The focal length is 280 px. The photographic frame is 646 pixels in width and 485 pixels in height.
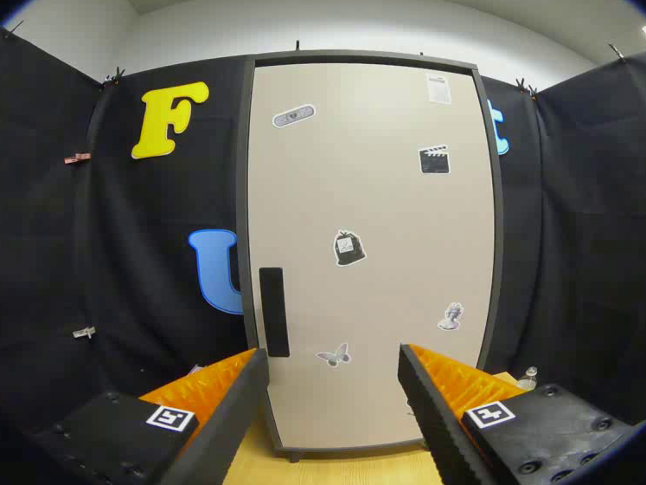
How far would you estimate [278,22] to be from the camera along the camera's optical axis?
2.836 ft

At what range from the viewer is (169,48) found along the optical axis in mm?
852

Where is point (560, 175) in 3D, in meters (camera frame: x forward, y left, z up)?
(0.742, -0.873, 0.272)

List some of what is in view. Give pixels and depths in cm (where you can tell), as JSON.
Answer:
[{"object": "light wooden floor", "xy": [327, 479]}, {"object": "tall beige shoe cabinet", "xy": [369, 254], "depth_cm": 36.8}, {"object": "black vertical handle", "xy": [273, 311], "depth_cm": 37.7}]

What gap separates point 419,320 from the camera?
0.374 metres

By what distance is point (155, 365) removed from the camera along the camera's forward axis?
859 millimetres

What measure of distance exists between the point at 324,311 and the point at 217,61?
3.542 feet

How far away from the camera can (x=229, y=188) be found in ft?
2.744

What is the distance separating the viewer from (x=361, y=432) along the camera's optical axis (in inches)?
15.92

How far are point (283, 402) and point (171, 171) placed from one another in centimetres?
82.9

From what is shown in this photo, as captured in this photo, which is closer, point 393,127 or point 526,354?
point 393,127

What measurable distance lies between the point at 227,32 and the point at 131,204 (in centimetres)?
94.1

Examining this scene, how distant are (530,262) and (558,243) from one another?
0.156 meters

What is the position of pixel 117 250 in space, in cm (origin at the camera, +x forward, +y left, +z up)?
(81.6, 73.2, -4.3)

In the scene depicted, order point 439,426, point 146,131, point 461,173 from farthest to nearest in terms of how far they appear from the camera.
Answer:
1. point 146,131
2. point 461,173
3. point 439,426

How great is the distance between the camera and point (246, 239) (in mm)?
373

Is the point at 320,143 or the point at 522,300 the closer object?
the point at 320,143

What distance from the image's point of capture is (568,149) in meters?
0.688
